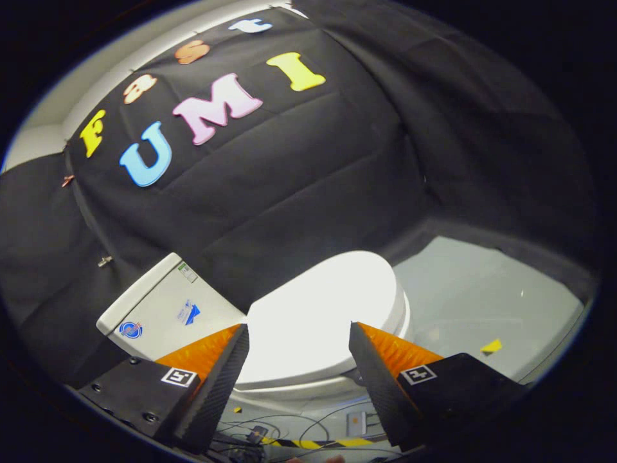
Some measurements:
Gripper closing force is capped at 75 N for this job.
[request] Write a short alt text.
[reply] A gripper reaches toward a white toilet in front of a black curtain with colorful letters.
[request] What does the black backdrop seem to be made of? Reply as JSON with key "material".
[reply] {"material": "fabric"}
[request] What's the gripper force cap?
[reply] 75 N
[request] What is the true 3D distance from point 284,157 to point 379,103?
[reply] 55.4 cm
[request] Report the point-to-point distance between point 297,166 and the white boxy cistern at pixel 166,312.
[reply] 76.6 cm
[request] Is point 379,103 more distant from the camera than 200 cm?
[reply] no
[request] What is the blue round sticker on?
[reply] the white toilet tank
